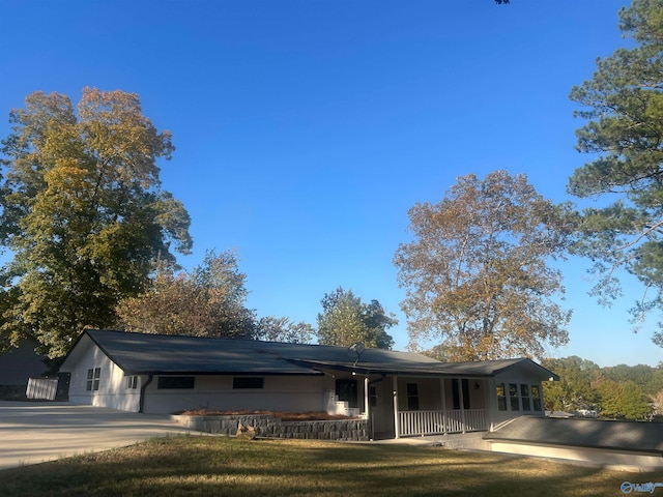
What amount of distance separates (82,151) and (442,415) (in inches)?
1035

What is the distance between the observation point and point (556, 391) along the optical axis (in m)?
49.0

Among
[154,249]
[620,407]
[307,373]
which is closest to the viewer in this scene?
[307,373]

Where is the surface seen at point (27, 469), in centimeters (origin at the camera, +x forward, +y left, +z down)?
(684, 434, 316)

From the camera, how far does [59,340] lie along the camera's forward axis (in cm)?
2822

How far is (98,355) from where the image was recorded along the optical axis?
62.7 ft

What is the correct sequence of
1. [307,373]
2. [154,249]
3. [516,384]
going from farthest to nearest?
[154,249] > [516,384] > [307,373]

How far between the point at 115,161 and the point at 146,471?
93.3 feet

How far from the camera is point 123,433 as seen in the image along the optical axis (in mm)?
10742

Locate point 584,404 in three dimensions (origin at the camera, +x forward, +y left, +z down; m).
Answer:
(53.84, -28.45, 17.51)

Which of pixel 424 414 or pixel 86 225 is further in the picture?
pixel 86 225

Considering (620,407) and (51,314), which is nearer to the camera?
(51,314)

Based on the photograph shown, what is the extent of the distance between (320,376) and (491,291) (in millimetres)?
16375

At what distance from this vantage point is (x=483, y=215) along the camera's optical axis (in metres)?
32.3

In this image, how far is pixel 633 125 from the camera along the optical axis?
20453 millimetres

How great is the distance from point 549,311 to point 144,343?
2376cm

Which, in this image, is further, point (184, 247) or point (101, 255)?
point (184, 247)

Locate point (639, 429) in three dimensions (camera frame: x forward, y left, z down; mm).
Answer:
(14883, -9570, 5613)

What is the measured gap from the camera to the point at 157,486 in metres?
6.20

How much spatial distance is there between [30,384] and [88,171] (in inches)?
534

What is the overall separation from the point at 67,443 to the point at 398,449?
24.5 feet

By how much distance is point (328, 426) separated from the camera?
14.7 meters

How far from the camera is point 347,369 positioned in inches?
638
